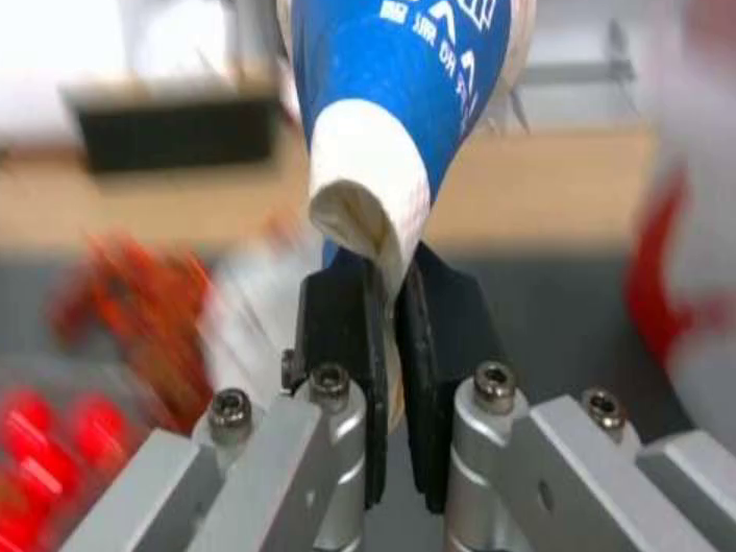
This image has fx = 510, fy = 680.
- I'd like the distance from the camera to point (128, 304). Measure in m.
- Roughly 0.275 m.
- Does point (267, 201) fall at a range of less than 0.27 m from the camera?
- No.
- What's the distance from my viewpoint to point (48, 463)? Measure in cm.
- Roughly 20.7 cm.
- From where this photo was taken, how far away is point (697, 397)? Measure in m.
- Roughly 0.241 m.
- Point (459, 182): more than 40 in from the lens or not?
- No.
